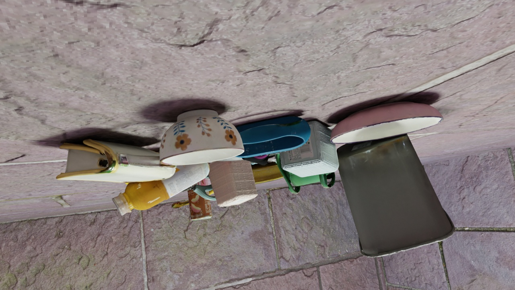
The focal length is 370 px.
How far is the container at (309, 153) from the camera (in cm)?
69.7
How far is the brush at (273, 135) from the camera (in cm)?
59.3
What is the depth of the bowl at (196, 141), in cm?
50.3
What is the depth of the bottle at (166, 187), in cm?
72.1
